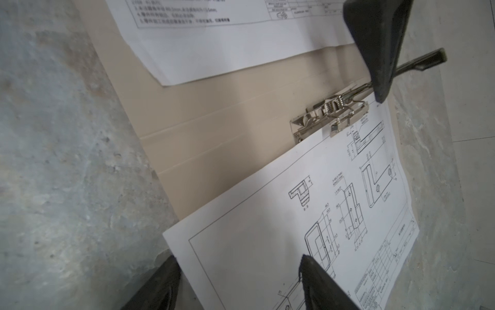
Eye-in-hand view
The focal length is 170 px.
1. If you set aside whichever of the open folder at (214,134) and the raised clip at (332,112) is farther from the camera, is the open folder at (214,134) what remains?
yes
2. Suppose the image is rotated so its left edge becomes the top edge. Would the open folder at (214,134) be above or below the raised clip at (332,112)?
above
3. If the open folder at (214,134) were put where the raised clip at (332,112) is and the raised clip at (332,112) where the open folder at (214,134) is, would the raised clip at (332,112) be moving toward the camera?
yes
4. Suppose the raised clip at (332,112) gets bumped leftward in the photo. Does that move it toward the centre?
yes
